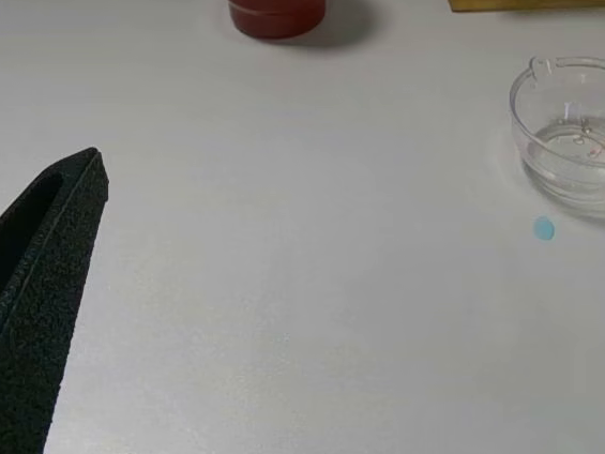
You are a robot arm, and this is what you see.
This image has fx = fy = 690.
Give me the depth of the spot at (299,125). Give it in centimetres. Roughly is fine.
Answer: 42 cm, roughly.
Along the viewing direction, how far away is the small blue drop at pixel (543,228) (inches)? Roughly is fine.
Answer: 14 in.
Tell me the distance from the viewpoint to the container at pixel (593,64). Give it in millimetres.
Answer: Somewhere near 396 mm.
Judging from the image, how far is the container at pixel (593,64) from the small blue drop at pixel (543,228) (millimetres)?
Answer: It comes to 111 mm.
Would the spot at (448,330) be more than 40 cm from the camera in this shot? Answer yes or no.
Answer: no
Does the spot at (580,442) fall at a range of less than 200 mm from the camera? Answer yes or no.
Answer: no
